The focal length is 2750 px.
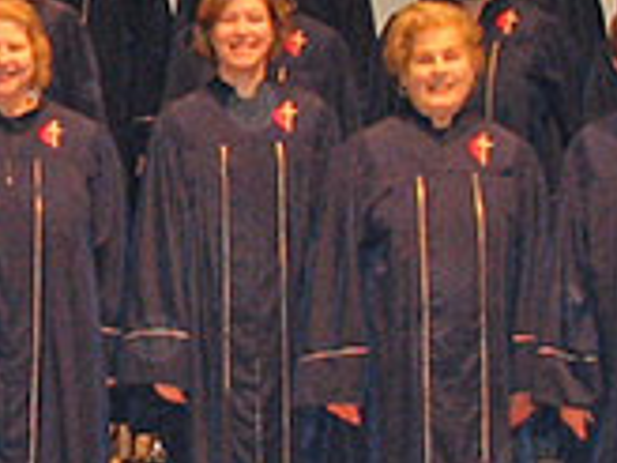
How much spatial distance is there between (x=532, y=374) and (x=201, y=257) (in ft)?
2.49

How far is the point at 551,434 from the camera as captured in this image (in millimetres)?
6502

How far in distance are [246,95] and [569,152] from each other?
720mm

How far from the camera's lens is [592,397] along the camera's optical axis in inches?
236

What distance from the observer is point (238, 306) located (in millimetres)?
6031

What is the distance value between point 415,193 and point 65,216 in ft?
2.47

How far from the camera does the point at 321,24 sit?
265 inches

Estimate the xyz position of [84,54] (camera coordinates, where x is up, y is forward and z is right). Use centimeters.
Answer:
(42, 646, -53)

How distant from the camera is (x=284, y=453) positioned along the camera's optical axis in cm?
609

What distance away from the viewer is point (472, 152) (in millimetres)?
5964

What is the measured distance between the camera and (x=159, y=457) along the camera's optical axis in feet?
23.2

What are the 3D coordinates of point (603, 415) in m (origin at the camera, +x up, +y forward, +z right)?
(-0.40, 6.08, 0.64)

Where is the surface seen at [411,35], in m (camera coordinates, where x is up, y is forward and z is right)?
(0.42, 5.92, 0.22)

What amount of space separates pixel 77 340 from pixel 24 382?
15 centimetres

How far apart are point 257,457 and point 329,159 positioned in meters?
0.67

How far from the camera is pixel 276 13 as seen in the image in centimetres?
608

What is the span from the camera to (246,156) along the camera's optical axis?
600 cm

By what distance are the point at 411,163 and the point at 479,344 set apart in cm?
42
